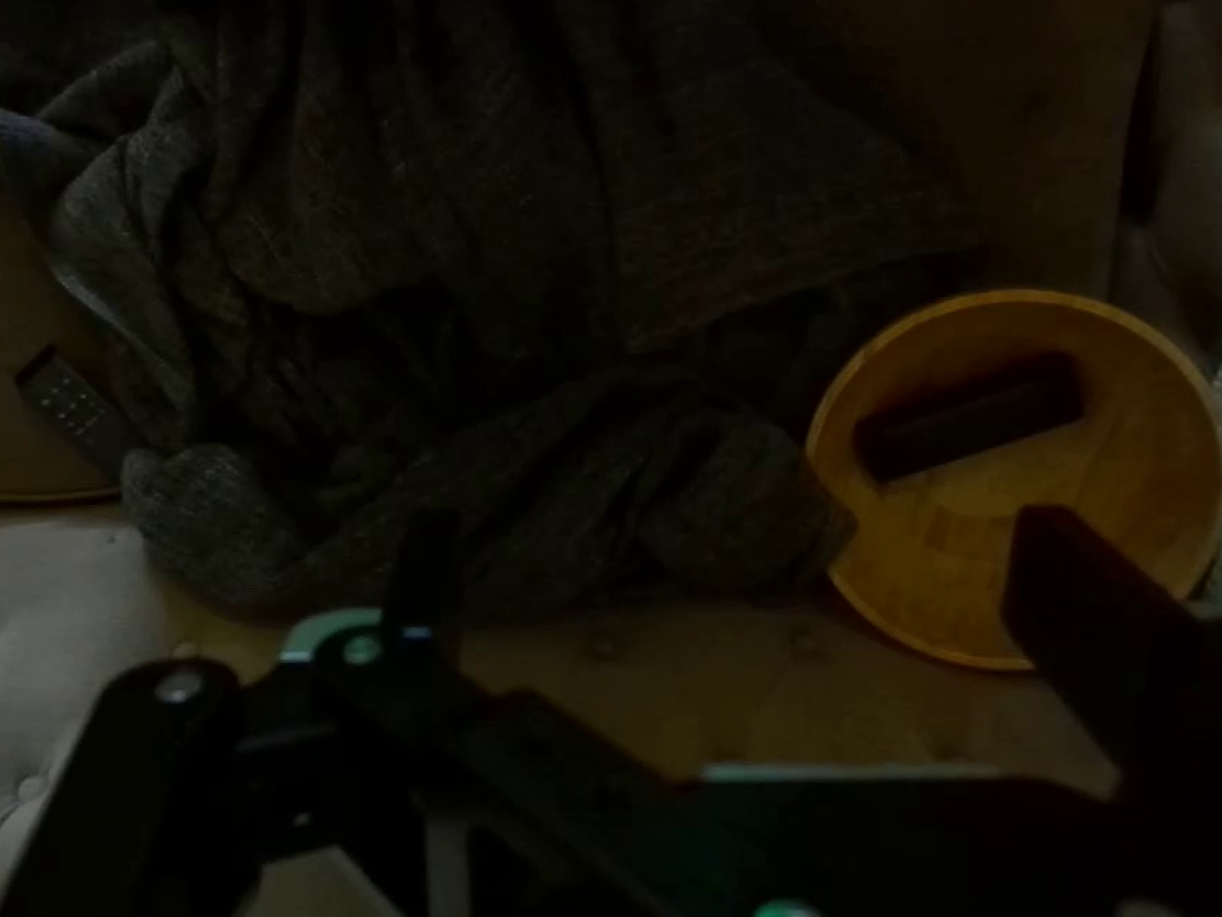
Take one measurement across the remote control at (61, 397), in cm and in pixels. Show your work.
True span ~ 10.4 cm
Edges: (26, 363), (123, 458)
Apparent span = sqrt((123 - 26)**2 + (458 - 363)**2) = 136 px
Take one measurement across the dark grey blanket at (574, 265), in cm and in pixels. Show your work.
True span ~ 68.9 cm
Edges: (49, 265), (975, 265)
Apparent span = 975 - 49 = 926 px
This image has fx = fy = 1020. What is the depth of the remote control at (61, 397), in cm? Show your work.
Distance from the camera = focal length * true span / apparent span = 1020 * 10.4 / 136 = 78.0 cm
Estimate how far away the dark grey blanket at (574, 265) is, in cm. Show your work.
Distance from the camera = focal length * true span / apparent span = 1020 * 68.9 / 926 = 75.9 cm
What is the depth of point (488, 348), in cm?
76.7
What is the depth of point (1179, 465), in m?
0.695
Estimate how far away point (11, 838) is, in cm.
67.6
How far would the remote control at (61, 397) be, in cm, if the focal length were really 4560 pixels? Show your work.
Distance from the camera = focal length * true span / apparent span = 4560 * 10.4 / 136 = 348.7 cm
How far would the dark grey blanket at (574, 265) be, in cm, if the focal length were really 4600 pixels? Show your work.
Distance from the camera = focal length * true span / apparent span = 4600 * 68.9 / 926 = 342.3 cm
